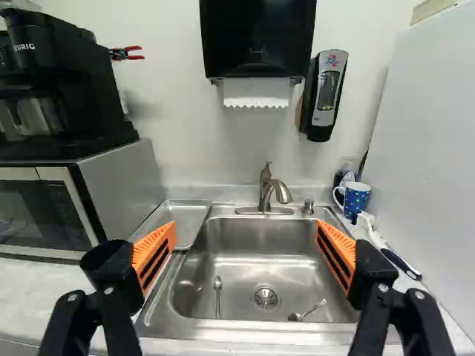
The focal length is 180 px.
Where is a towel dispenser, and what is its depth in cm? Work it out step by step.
Pixel: (251, 37)
Edge pixels: (202, 41), (312, 41)
Apparent span = 312 - 202 = 110 px
True span ~ 29.1 cm
Distance = focal length * true span / apparent span = 180 * 29.1 / 110 = 47.6 cm
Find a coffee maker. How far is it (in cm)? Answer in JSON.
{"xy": [61, 113], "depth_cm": 52.1}
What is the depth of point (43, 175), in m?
0.412
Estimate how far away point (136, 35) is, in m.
0.640
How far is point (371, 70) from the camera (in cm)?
65.8
